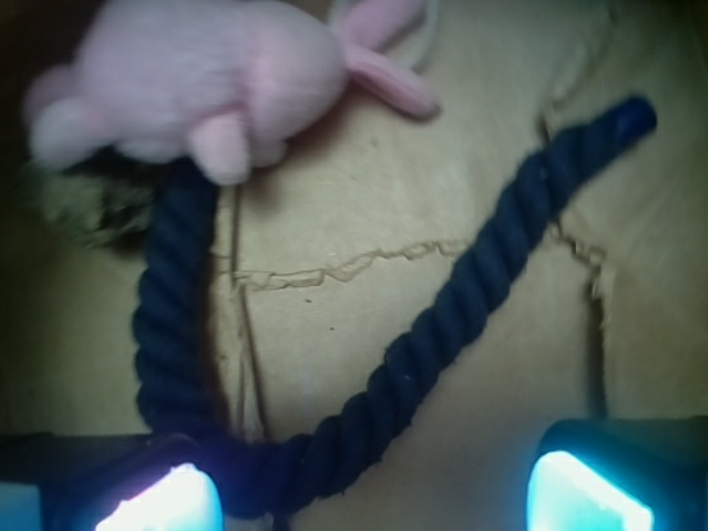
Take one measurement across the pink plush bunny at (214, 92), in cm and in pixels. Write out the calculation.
True size ≈ 10.4 cm
Opposite edges: (27, 92), (434, 92)
Apparent size = 434 - 27 = 407 px
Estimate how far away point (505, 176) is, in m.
0.123
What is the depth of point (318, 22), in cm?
10.1
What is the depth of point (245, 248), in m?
0.127
